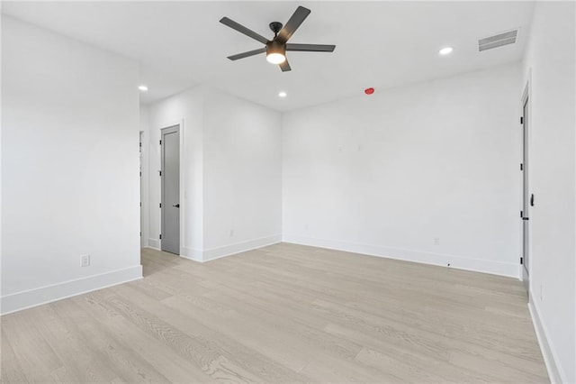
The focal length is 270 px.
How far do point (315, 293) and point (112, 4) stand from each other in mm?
3588

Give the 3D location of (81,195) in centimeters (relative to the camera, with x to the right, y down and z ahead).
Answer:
(-240, 4, 313)

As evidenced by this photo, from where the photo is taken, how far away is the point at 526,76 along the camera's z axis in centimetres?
306

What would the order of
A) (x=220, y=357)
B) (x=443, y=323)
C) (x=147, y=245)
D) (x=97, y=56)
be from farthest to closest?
(x=147, y=245), (x=97, y=56), (x=443, y=323), (x=220, y=357)

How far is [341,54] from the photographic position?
3.45 meters

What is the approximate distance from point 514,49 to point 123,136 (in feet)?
16.4

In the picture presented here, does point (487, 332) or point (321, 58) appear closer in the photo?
point (487, 332)

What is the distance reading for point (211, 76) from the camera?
4.15m

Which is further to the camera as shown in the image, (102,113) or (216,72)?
(216,72)

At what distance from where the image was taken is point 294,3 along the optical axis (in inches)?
96.6

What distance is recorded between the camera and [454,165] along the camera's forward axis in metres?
4.14

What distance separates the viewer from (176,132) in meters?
4.94

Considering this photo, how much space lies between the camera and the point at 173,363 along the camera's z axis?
1.91 m

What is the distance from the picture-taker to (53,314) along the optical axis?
8.64 ft

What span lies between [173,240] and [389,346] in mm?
4145

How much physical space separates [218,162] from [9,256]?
2.85 meters

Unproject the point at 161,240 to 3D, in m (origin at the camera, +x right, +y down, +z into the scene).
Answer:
(-2.49, 0.95, 5.30)

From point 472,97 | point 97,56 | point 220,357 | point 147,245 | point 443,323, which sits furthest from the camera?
point 147,245

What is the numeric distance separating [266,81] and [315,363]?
3.91m

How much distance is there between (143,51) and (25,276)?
281 centimetres

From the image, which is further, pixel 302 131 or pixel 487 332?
pixel 302 131

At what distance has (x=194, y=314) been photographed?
2656 millimetres

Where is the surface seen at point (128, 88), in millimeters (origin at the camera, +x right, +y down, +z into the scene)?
(-2094, -1350, 3529)
